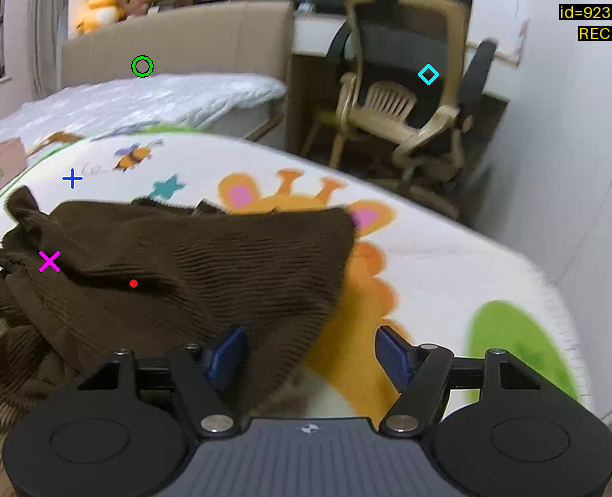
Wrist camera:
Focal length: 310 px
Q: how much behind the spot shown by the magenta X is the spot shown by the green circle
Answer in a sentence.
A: The spot shown by the green circle is farther from the camera than the spot shown by the magenta X by 1037 millimeters.
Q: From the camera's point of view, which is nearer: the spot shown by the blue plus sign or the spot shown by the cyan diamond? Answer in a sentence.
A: Comparing the spot shown by the blue plus sign and the spot shown by the cyan diamond, the smaller distance from the camera belongs to the spot shown by the blue plus sign.
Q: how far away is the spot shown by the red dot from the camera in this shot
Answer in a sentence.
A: The distance from the camera to the spot shown by the red dot is 153 millimeters.
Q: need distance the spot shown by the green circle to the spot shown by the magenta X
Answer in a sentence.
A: The 3D distance between the spot shown by the green circle and the spot shown by the magenta X comes to 1506 millimeters.
